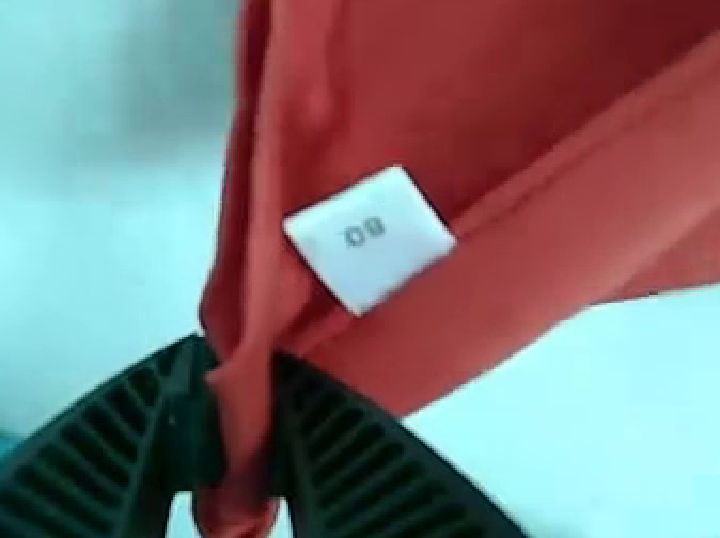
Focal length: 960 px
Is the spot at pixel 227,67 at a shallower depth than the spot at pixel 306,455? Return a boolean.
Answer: False
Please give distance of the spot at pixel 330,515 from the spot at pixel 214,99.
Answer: 97 millimeters.
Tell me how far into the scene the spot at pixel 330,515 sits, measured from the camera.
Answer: 99 millimeters.
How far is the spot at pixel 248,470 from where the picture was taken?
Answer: 128 millimeters.
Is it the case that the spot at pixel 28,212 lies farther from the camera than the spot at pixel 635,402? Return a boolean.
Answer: False
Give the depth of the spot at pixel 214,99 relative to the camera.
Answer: 175 millimeters.
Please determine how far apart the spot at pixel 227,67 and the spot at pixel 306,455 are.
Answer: 87 millimeters.
